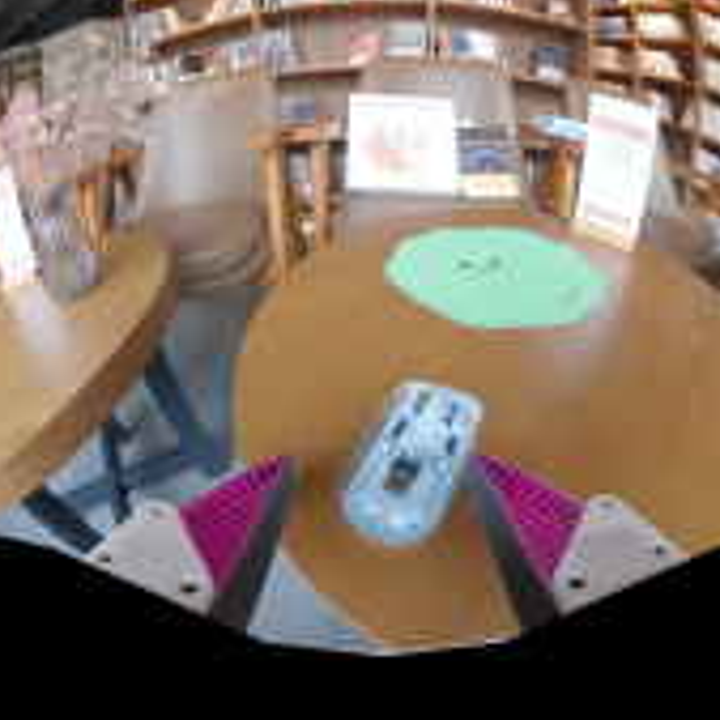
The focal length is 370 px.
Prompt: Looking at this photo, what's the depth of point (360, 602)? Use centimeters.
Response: 15.6 centimeters.

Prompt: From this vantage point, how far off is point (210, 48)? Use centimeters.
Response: 142.9 centimeters.

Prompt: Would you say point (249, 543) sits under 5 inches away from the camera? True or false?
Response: True.

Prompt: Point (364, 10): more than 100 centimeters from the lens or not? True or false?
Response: True.

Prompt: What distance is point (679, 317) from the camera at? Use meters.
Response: 0.303 meters.

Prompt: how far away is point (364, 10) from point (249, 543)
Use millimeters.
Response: 2223 millimeters.

